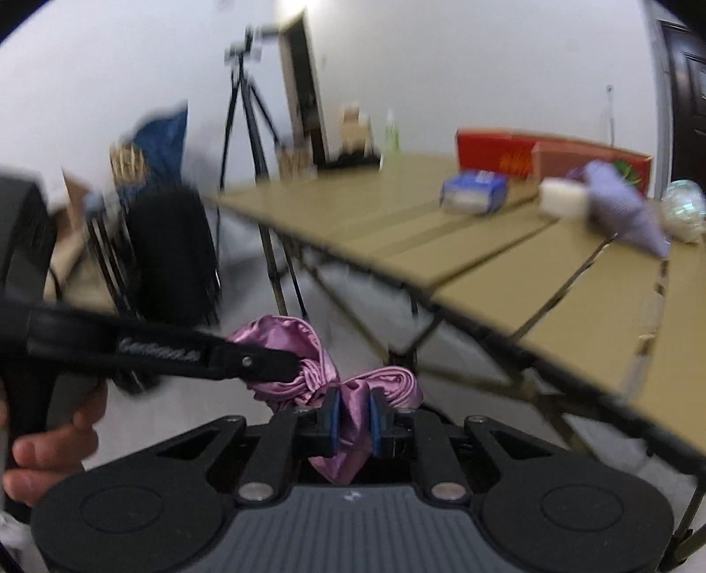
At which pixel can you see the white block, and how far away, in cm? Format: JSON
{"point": [562, 198], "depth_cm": 26.2}

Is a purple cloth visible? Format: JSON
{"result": true}

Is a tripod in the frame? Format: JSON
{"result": true}

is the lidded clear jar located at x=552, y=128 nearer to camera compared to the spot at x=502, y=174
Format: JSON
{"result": null}

